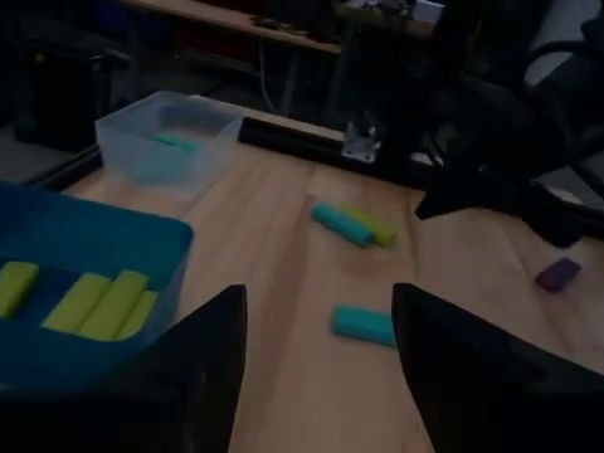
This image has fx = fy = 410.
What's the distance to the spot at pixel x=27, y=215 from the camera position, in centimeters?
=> 30.6 cm.
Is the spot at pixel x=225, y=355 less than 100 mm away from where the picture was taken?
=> Yes.
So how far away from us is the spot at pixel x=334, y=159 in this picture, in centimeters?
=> 64.1 cm.
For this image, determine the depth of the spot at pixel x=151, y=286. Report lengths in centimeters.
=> 32.3 cm.
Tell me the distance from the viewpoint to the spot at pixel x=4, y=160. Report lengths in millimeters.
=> 1959 mm.
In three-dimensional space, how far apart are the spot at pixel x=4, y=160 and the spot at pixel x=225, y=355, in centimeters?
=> 241.6 cm.
